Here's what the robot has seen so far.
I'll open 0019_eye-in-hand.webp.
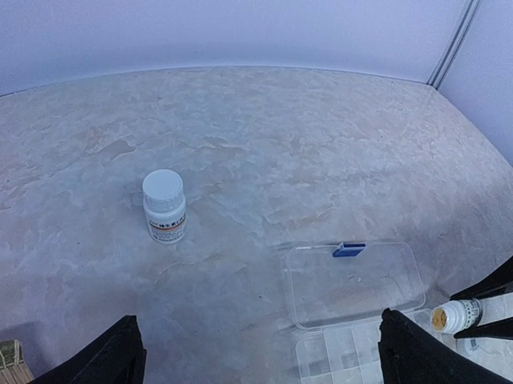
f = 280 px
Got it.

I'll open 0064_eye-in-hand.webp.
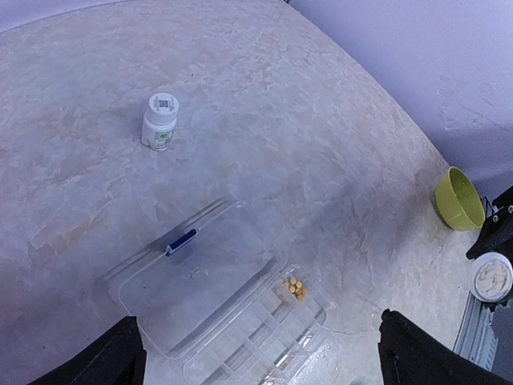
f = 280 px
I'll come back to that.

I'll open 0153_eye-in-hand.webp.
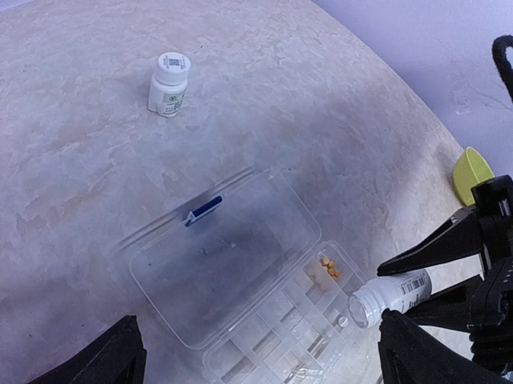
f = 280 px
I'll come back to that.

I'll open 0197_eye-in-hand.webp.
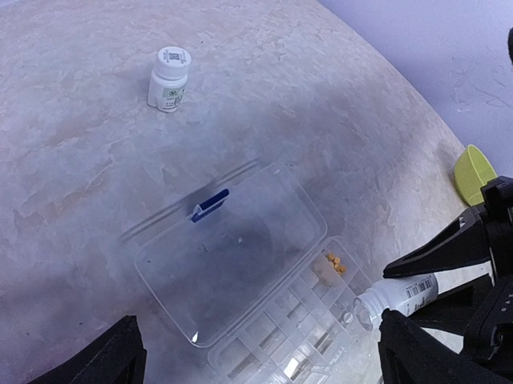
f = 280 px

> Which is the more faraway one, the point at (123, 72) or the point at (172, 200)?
point at (123, 72)
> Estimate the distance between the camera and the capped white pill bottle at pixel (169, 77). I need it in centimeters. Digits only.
18.7
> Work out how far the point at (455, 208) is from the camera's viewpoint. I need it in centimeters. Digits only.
34.0
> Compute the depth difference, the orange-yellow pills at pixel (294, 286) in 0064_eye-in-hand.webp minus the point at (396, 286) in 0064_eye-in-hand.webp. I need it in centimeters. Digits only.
-4.9
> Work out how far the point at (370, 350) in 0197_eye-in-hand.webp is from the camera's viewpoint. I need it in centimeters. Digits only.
18.7
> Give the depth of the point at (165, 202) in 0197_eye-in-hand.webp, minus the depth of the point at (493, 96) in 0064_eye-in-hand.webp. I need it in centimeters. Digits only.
-25.7
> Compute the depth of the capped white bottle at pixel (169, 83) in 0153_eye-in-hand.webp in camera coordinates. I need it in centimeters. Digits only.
19.1
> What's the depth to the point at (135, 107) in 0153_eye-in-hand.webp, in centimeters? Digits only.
21.6
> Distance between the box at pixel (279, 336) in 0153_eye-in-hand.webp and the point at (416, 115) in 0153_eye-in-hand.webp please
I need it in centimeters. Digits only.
44.7
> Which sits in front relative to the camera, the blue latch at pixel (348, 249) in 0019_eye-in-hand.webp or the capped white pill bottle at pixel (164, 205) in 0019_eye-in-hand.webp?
capped white pill bottle
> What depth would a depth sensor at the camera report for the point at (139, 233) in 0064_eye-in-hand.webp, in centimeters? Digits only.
20.6
